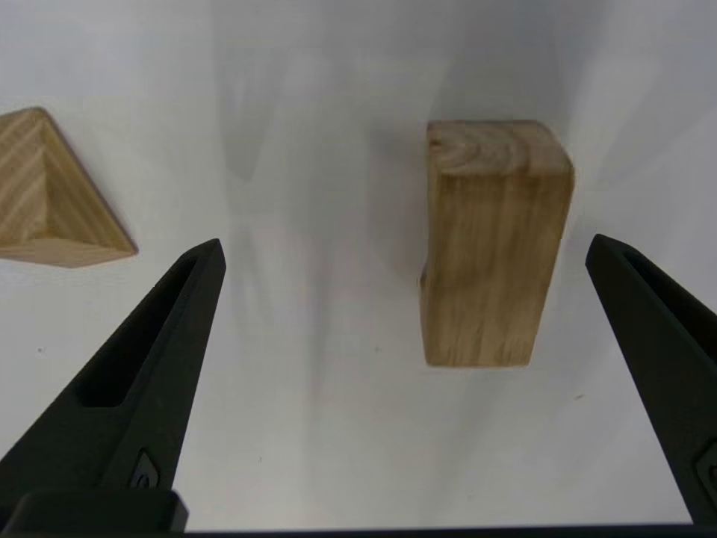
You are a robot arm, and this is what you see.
<question>how long is the thing, the chunky tan wooden arched block at pixel x=494, y=238
Answer in cm. Round it.</question>
<answer>7</answer>
<question>The chunky tan wooden arched block at pixel x=494, y=238: how wide? Answer in cm. Round it.</question>
<answer>3</answer>
<question>Depth to the small tan wooden triangular prism at pixel x=36, y=190, please. Answer in cm. Round it.</question>
<answer>12</answer>
